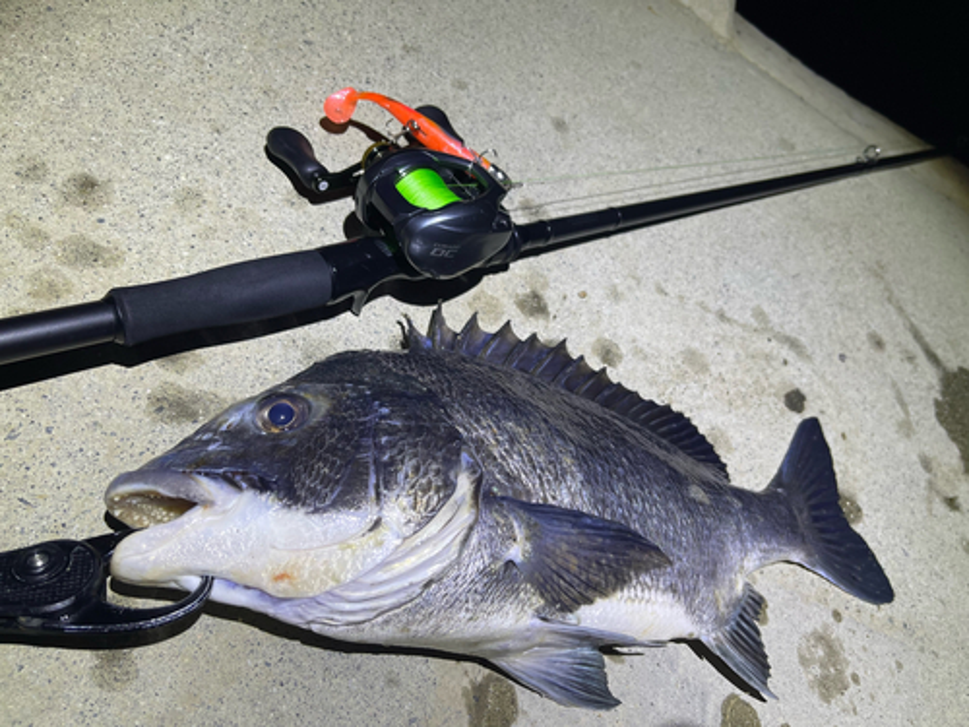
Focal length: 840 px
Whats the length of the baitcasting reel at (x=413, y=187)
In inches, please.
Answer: 5.4 in end to end.
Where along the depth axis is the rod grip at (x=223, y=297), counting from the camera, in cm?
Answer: Its depth is about 42.1 cm.
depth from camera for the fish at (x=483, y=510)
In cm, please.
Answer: About 39.9 cm from the camera.
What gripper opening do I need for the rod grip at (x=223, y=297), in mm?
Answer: It measures about 29 mm.
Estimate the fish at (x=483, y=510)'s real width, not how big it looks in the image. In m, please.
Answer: Best guess: 0.161 m.
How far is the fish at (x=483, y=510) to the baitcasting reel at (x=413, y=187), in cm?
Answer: 17.6 cm
